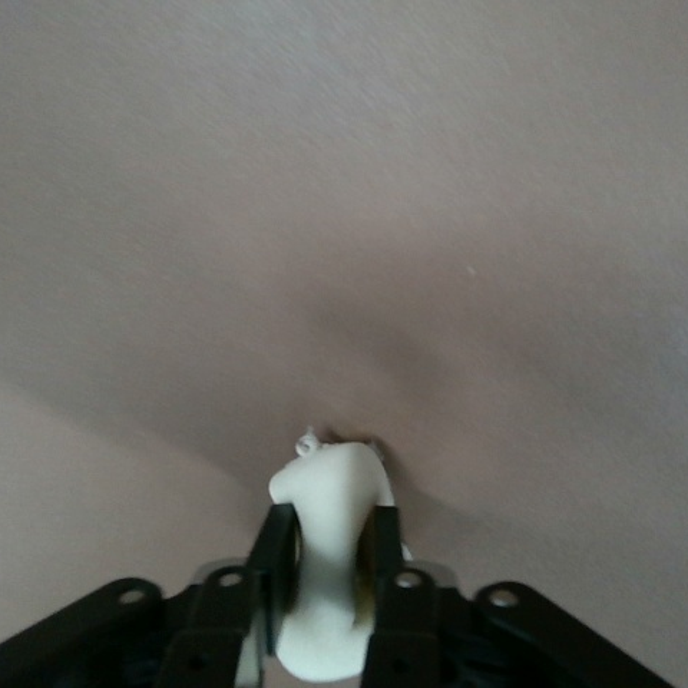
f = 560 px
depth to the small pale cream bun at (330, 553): 14 centimetres
